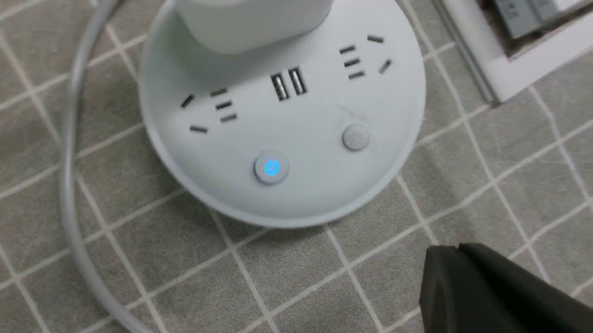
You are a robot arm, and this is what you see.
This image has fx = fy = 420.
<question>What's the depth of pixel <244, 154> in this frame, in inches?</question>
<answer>7.6 in</answer>
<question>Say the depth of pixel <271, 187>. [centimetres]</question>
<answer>19.3 cm</answer>
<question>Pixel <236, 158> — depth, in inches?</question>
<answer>7.5 in</answer>
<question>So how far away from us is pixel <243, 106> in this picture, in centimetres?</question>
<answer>19.3 cm</answer>
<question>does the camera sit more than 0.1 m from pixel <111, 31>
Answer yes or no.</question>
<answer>yes</answer>
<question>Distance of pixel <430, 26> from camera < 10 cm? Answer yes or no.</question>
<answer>no</answer>
